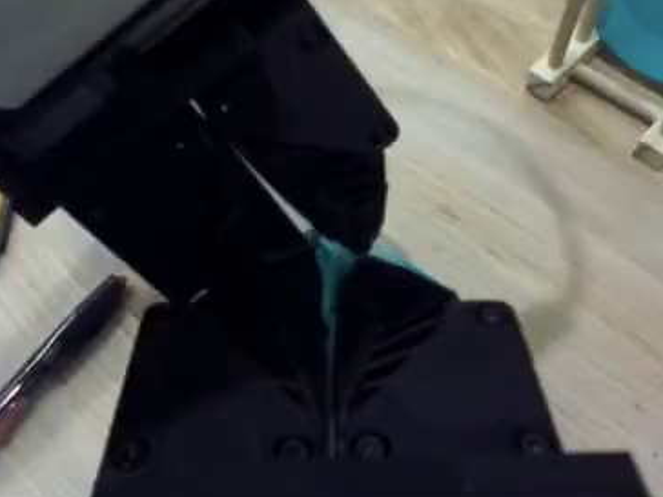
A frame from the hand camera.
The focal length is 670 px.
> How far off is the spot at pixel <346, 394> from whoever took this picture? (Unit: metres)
0.146 m.
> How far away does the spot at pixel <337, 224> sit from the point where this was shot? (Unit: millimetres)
203 mm.
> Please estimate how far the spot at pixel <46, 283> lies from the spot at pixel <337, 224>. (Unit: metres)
0.203 m.
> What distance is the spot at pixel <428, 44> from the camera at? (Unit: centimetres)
39.1 cm.
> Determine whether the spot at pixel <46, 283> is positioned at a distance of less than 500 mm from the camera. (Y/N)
Y.
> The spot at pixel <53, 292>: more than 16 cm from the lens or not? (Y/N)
Y.
